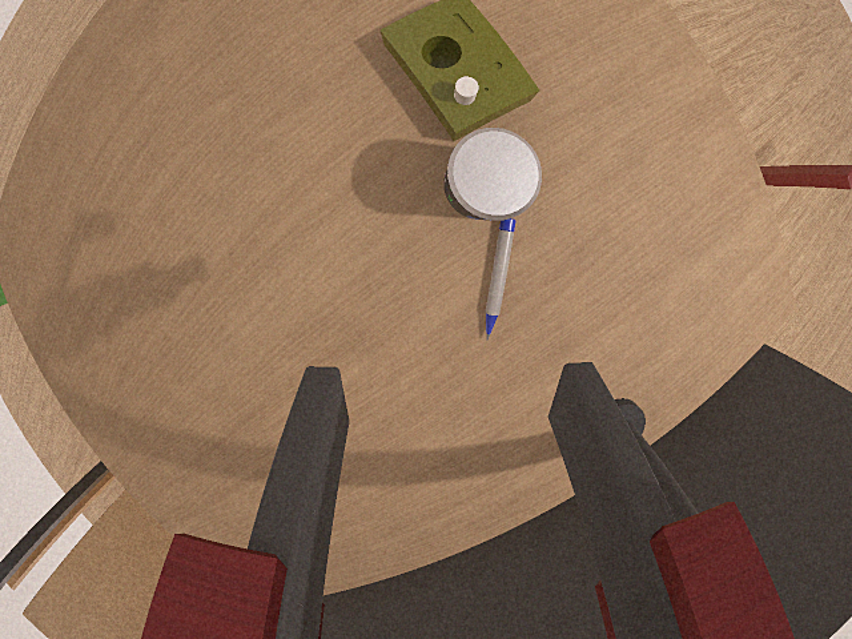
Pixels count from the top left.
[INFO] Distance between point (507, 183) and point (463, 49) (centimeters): 16.6 centimetres
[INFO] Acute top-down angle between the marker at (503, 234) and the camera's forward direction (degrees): 4°
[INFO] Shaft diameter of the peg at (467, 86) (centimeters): 2.1 centimetres
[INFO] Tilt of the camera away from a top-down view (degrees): 17°
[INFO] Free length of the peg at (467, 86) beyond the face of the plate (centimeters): 2.5 centimetres
